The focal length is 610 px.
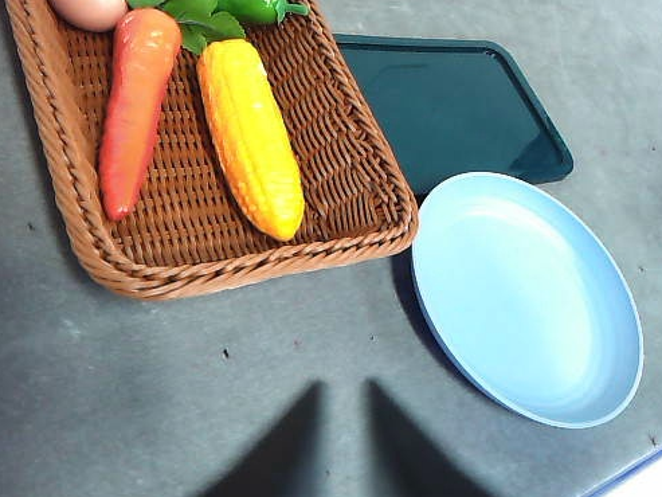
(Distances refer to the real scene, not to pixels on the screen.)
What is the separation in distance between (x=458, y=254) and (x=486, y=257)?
1.09 inches

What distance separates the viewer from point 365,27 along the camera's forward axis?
55.6 centimetres

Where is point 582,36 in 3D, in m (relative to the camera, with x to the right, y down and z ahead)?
(0.303, -0.255, 0.731)

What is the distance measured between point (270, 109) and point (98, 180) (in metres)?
0.107

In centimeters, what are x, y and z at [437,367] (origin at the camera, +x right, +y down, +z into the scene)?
(7.0, 7.9, 40.1)

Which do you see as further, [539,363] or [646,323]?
[646,323]

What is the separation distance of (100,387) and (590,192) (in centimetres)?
46.7

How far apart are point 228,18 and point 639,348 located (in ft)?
1.249

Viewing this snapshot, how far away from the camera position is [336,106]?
406mm

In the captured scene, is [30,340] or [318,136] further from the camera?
[318,136]

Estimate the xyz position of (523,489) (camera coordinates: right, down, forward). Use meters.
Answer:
(0.120, 0.151, 0.381)

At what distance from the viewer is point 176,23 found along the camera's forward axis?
0.404 meters

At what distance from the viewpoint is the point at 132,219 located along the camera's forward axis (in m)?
0.347

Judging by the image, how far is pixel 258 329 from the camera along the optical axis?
1.184 feet

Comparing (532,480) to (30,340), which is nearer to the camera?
(30,340)

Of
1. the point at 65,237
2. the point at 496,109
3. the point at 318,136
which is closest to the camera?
the point at 65,237

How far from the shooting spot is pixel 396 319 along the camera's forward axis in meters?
0.407

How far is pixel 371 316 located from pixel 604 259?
0.221 metres

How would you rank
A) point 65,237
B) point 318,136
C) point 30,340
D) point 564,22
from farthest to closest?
1. point 564,22
2. point 318,136
3. point 65,237
4. point 30,340

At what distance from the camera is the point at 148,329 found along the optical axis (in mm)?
334

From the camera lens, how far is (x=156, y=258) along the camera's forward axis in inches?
13.47

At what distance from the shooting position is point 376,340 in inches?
15.41

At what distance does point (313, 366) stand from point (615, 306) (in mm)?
265
